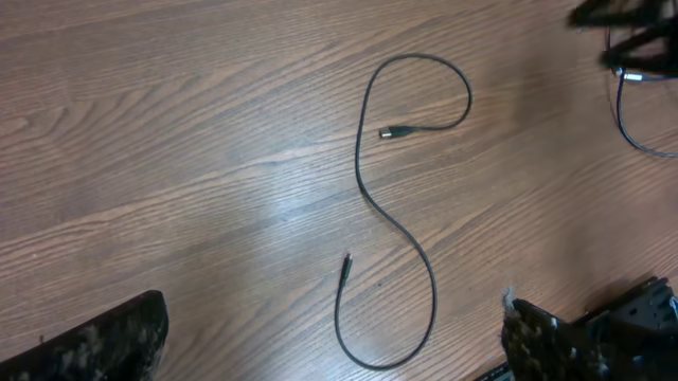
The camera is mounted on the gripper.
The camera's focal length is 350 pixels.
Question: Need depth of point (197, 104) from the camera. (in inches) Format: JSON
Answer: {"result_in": 16.2}

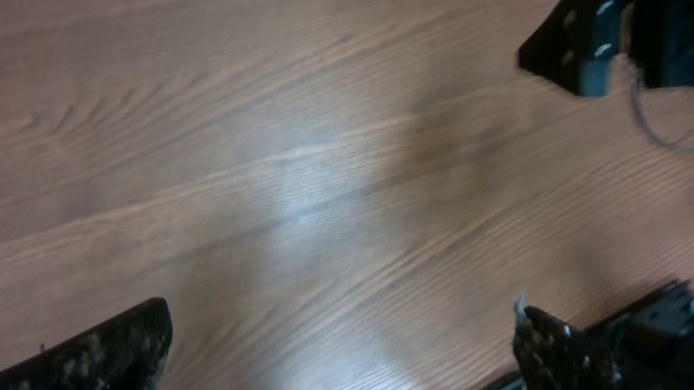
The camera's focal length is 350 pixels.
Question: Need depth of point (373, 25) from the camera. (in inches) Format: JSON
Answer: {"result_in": 18.3}

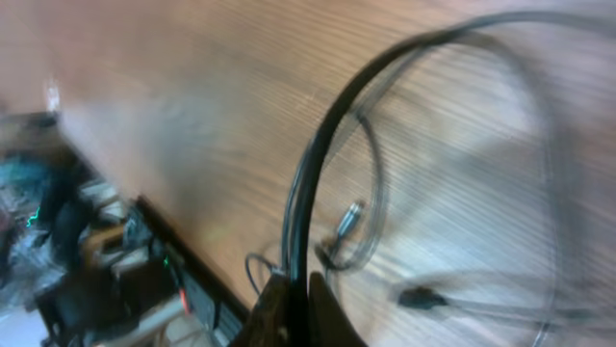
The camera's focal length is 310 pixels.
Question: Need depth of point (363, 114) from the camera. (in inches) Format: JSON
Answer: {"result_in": 8.4}

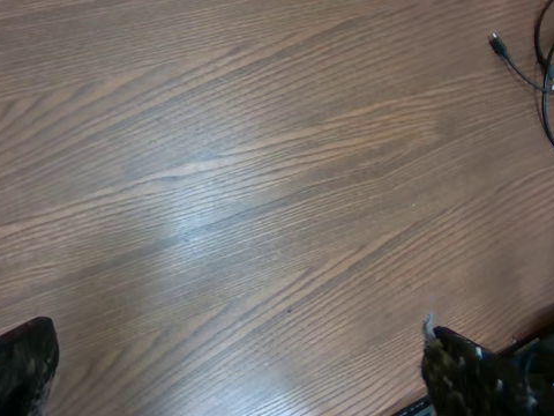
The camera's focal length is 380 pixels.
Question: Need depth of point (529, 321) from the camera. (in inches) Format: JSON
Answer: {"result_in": 21.5}

